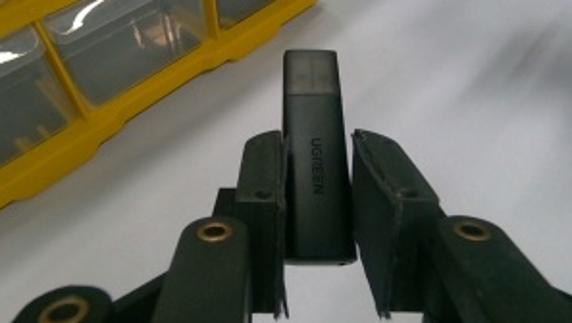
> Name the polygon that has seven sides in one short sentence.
A polygon with seven sides is called a heptagon.
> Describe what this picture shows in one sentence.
A black gripper is positioned with its jaws on either side of a small black UGREEN device above a pale surface, with part of a yellow case with clear compartments at the upper left.
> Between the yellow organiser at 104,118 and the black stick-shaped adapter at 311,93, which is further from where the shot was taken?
The yellow organiser.
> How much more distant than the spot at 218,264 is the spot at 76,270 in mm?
185 mm.
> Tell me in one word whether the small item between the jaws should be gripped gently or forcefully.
Gently
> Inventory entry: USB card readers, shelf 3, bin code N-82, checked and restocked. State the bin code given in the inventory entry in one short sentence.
The bin code is N-82.
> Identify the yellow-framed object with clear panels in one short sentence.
It is a storage organiser with see-through compartments.
